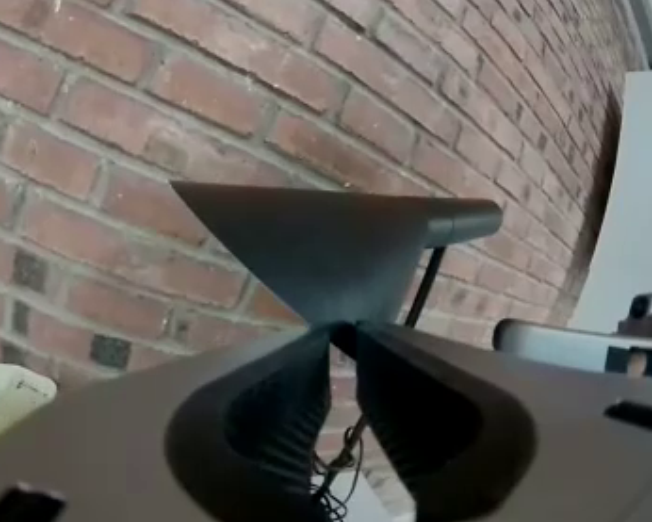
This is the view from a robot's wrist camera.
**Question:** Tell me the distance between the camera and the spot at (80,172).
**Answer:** 20.6 cm.

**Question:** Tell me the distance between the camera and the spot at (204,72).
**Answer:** 21.6 cm.

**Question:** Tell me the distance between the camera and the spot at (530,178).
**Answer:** 47.4 cm.

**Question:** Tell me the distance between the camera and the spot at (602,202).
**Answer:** 71.9 cm.

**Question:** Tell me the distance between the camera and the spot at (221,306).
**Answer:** 30.8 cm.

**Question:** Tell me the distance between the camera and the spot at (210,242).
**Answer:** 28.0 cm.

